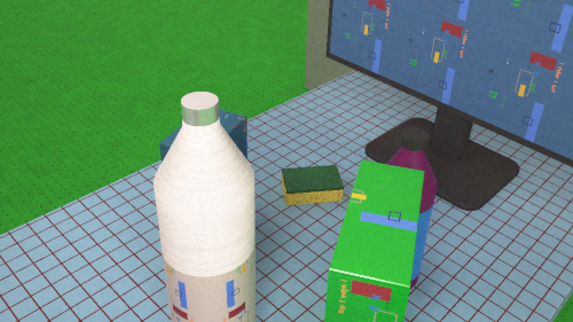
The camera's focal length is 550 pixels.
In camera coordinates, the sponge at x=312, y=185 has a depth of 0.816 m.
The depth gap between the bottle at x=207, y=243 and the farther monitor at x=516, y=20 is 0.232 m.
The distance separating the spot at x=431, y=53 and the bottle at x=207, y=243 is roughly 0.518 m.
The distance from the camera to the spot at x=194, y=152 is 0.453 m.
Of the spot at x=165, y=264 and the box at x=370, y=283, the more remote from the camera is the spot at x=165, y=264.
The spot at x=279, y=149 is at a depth of 0.938 m.
The z-distance from the camera to the spot at x=431, y=53 is 0.837 m.
